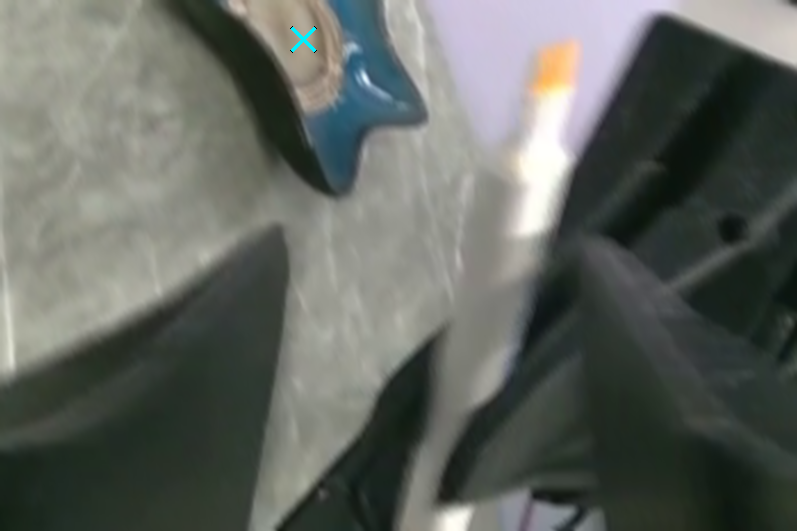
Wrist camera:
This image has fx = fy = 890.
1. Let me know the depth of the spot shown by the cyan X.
0.554m
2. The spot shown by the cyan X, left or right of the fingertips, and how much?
0.102m to the left
